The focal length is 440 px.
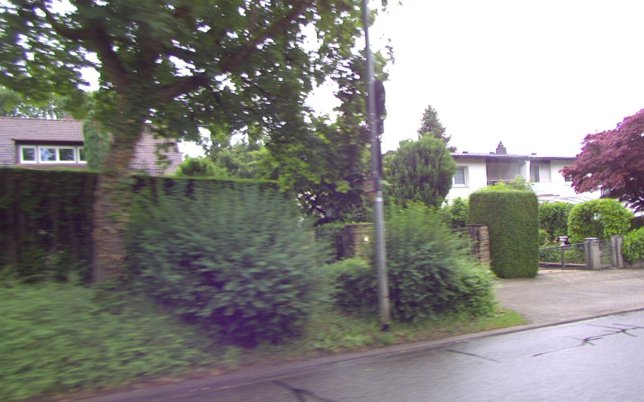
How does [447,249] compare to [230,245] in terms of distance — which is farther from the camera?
[447,249]

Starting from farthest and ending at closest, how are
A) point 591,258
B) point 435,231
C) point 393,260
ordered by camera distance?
1. point 591,258
2. point 435,231
3. point 393,260

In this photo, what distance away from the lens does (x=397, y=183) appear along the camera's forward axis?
54.6 ft

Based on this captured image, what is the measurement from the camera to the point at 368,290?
8.35 m

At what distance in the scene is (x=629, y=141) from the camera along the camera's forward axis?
63.9ft

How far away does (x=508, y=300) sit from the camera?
954 centimetres

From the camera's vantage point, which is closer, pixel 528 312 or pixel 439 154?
pixel 528 312

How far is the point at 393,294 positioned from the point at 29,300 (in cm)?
512

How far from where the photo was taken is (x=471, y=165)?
89.6 ft

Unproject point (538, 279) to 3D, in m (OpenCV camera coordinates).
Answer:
(6.20, 2.17, 12.55)

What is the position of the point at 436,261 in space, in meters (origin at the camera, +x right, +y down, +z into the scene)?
(1.81, 0.92, 6.91)

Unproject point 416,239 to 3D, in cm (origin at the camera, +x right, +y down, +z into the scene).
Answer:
(158, 63, 735)

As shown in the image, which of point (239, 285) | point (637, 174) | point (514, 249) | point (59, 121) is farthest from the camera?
point (59, 121)

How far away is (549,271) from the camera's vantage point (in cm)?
1434

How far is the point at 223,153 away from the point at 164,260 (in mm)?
17227

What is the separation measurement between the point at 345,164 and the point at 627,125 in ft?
57.0

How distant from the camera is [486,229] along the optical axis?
13543mm

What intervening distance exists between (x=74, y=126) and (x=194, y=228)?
2388cm

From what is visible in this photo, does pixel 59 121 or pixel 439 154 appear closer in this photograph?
pixel 439 154

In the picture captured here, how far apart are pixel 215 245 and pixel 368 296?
3.83 metres

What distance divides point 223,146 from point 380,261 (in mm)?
19082

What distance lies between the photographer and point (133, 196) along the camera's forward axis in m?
5.61

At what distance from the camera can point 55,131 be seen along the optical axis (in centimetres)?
2466
